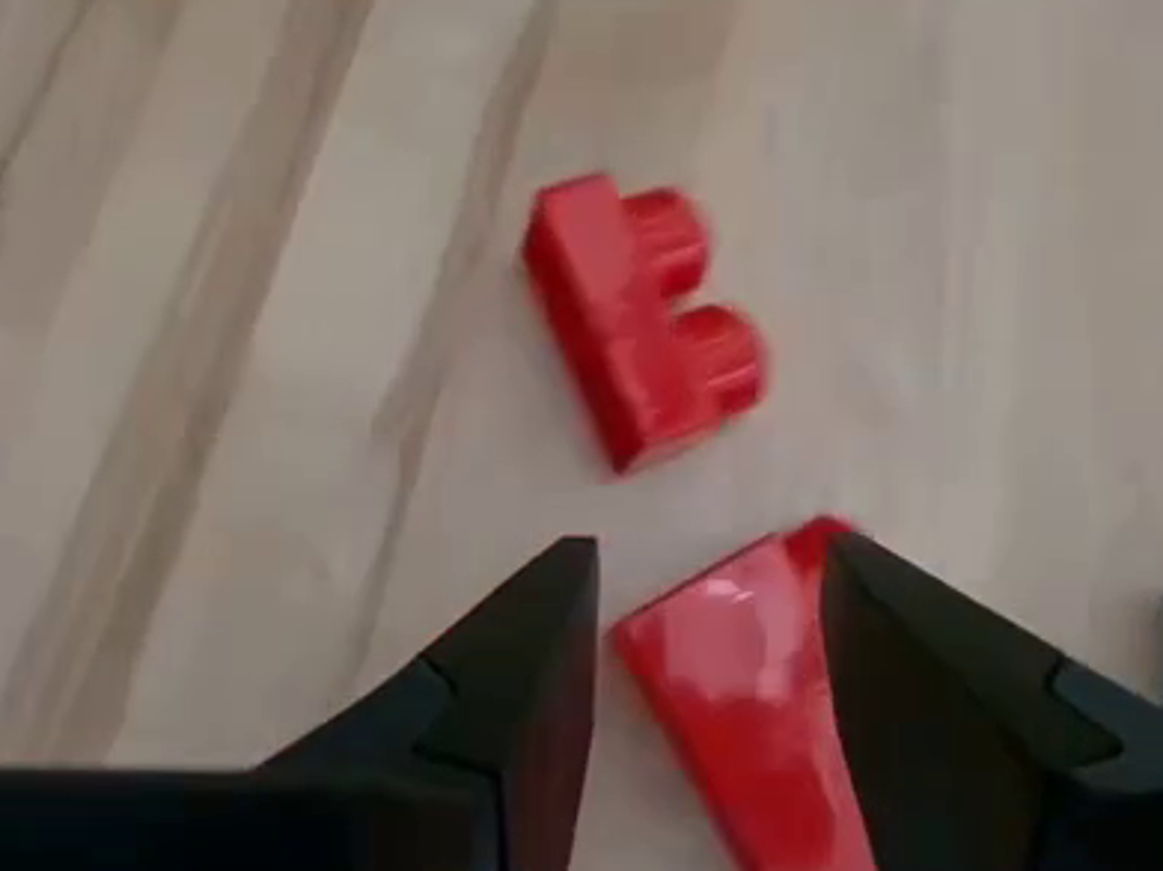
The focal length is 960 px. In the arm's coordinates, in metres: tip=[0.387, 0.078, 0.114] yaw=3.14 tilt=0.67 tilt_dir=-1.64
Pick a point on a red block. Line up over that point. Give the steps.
Red block: pixel (748, 714)
Spot straight below the gripper: (655, 629)
Gap right in the picture ≈ 0.018 m
Gap up in the picture ≈ -0.016 m
Picture right, in the arm's axes = (cos(yaw), sin(yaw)) = (cos(3.14), sin(3.14)) = (-1.000, 0.002)
Picture up, in the arm's axes = (-sin(yaw), cos(yaw)) = (-0.002, -1.000)
Move = gap right × picture right + gap up × picture up = 0.018 × (-1.000, 0.002) + (-0.016) × (-0.002, -1.000) = (-0.018, 0.016) m
New position = tip + move = (0.387, 0.078) + (-0.018, 0.016) = (0.369, 0.094) m
Length of the move = √((-0.018)² + 0.016²) = 0.024 m
Lined up already (within 0.02 m)? 0.024 ≥ 0.02, so no
